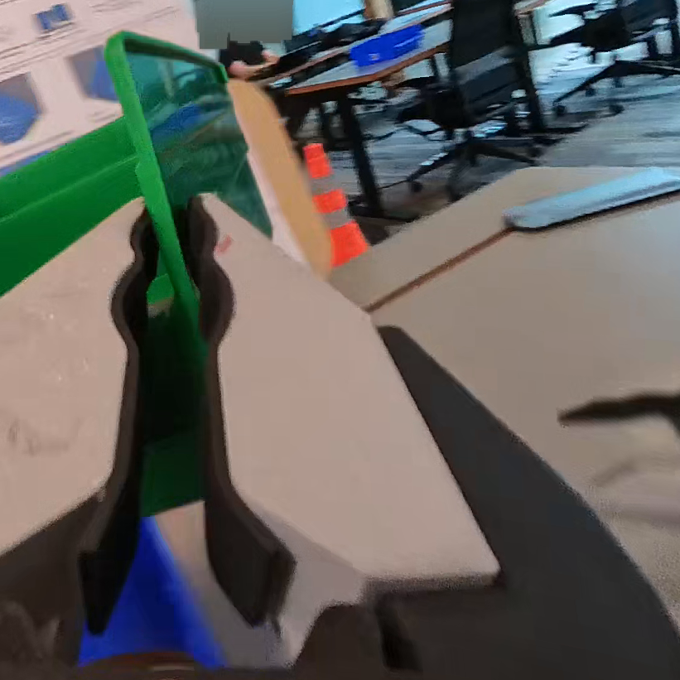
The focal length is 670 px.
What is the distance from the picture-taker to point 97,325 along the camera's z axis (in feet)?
0.293

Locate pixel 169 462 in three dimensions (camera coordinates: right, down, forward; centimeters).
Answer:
(-3.7, 2.4, 13.4)

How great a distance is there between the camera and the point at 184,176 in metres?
0.143

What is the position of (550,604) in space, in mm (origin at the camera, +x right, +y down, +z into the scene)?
(17, 24, 72)

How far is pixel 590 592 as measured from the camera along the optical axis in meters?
0.074

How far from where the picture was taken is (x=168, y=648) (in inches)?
15.72

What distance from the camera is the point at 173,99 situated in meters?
0.151

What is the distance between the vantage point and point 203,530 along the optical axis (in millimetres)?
580

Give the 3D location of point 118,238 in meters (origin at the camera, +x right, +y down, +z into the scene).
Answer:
(-0.039, -0.017, 0.106)

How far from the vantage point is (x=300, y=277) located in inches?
4.19

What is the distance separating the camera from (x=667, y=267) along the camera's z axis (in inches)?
31.05

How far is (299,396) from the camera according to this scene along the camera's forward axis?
8.6 centimetres
